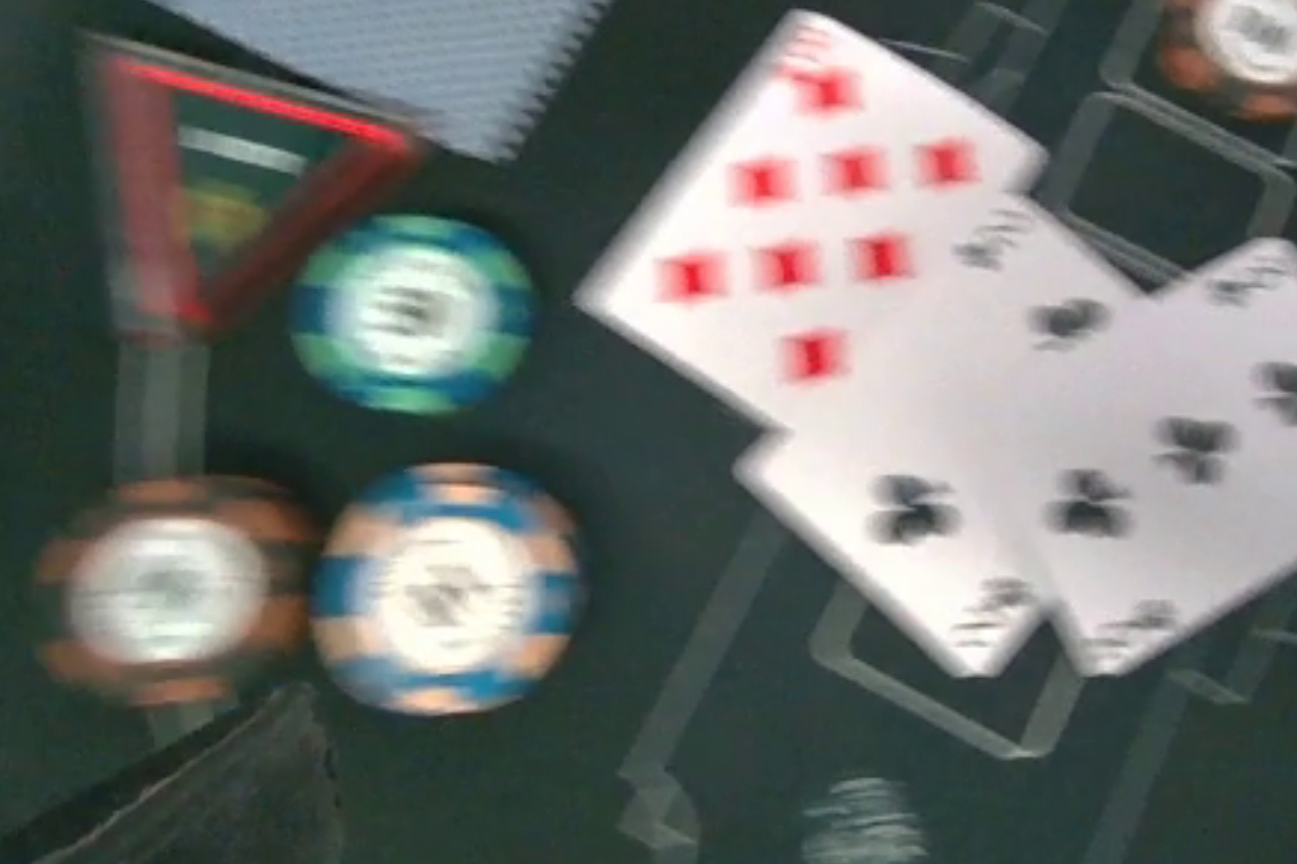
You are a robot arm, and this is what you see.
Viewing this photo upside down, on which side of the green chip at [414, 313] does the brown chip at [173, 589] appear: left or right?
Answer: Right
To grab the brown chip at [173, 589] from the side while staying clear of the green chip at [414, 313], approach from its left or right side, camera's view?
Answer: Left
